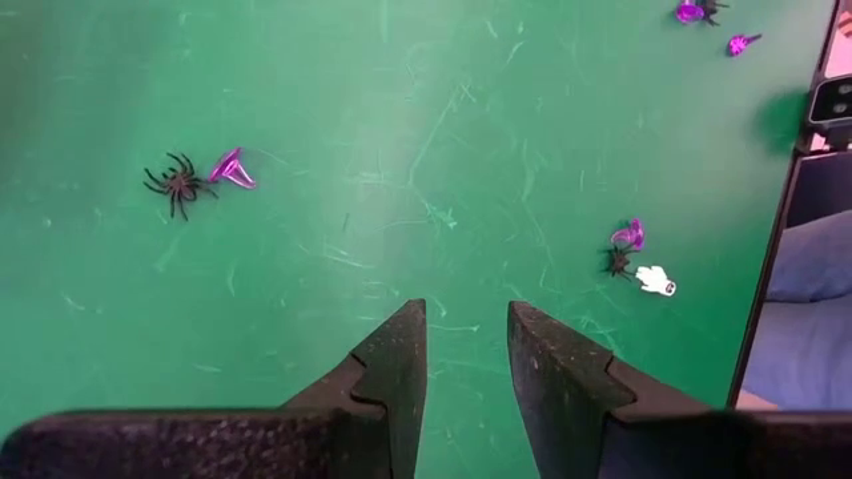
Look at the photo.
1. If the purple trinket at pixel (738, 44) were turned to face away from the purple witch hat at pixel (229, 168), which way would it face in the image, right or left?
right
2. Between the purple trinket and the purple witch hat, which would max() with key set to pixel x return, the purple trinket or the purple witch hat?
the purple trinket
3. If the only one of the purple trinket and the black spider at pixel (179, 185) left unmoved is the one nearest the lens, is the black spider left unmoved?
yes
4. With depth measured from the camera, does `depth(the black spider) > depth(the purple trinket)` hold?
no
